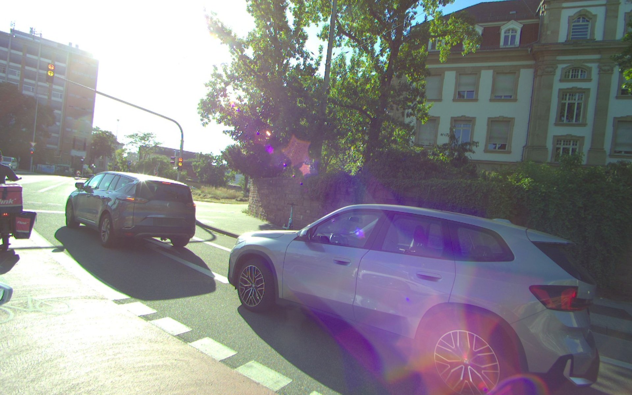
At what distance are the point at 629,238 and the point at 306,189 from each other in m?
10.5

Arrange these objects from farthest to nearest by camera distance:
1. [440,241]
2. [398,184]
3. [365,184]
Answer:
1. [365,184]
2. [398,184]
3. [440,241]

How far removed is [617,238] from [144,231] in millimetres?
10539

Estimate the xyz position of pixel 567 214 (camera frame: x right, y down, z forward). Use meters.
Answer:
(6.17, 0.20, 8.01)

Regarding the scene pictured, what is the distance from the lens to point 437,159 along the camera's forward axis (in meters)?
11.1

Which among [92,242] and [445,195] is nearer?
[92,242]

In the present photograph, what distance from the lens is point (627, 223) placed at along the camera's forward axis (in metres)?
7.40

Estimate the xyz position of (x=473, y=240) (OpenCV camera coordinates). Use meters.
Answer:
(2.00, 0.42, 4.16)

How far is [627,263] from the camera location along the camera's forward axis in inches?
299

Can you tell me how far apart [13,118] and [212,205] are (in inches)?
3402

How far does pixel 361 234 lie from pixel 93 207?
652cm

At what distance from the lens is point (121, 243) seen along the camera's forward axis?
309 inches

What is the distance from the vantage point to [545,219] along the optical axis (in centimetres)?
834

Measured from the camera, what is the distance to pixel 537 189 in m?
8.46

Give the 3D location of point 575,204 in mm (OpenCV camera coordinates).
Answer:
(6289, -33, 7914)

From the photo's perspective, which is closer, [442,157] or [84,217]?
[84,217]

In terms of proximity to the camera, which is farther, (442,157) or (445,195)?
(442,157)

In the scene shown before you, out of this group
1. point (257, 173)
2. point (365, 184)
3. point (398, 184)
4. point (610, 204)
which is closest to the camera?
point (610, 204)

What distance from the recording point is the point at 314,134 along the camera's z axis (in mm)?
14139

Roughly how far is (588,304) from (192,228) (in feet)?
24.0

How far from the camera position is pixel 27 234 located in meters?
5.76

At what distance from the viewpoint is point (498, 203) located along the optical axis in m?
8.96

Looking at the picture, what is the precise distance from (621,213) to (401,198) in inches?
215
